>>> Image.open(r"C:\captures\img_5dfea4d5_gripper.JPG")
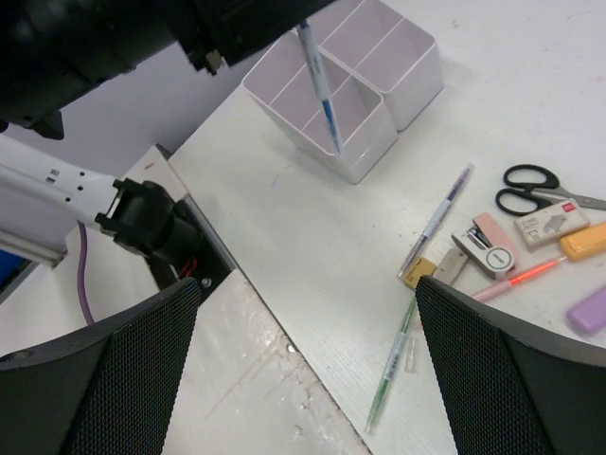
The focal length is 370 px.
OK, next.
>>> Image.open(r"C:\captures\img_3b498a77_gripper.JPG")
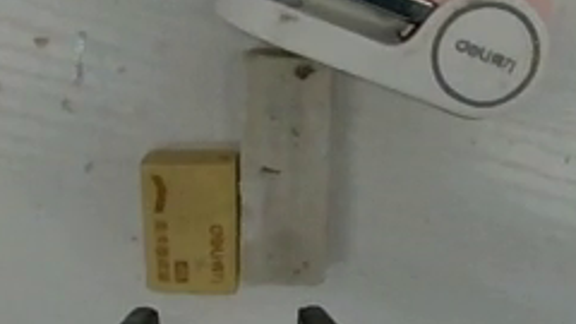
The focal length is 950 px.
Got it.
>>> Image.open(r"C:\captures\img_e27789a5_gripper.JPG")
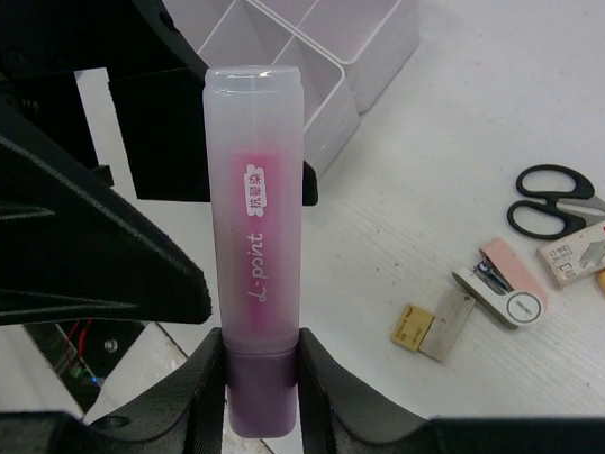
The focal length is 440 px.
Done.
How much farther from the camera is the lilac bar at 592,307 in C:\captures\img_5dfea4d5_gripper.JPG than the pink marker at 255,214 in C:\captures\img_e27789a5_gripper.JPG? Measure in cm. 19.4
